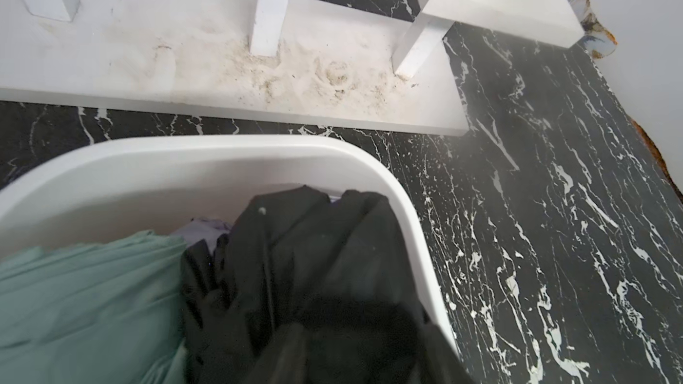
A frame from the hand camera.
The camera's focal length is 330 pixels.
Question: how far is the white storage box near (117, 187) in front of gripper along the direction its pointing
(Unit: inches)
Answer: approx. 1.9 in

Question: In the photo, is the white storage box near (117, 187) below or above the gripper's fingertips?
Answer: above

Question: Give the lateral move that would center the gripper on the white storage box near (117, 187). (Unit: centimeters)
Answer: 9.7 cm left

